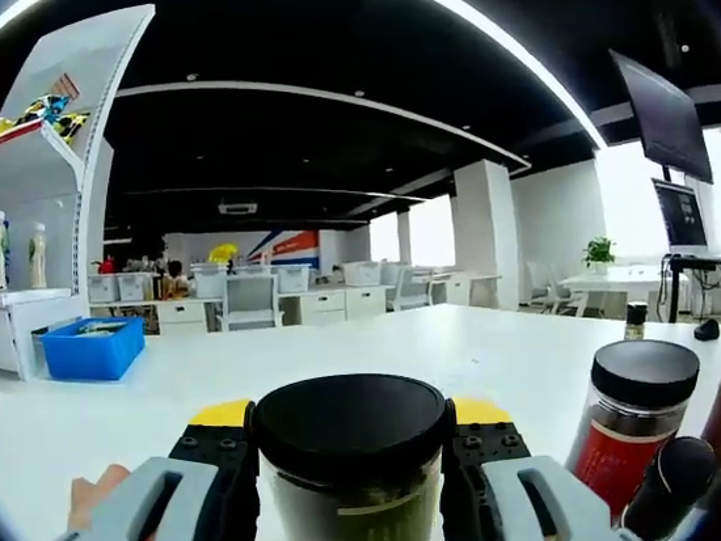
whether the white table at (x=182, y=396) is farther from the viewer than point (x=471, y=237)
nope
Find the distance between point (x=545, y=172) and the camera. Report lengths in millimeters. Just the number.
4014
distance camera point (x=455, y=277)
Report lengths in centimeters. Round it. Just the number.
302
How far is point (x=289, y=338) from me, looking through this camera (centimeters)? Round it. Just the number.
71
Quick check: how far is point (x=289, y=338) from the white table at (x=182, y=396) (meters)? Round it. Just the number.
0.40
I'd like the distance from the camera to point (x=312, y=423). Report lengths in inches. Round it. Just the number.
3
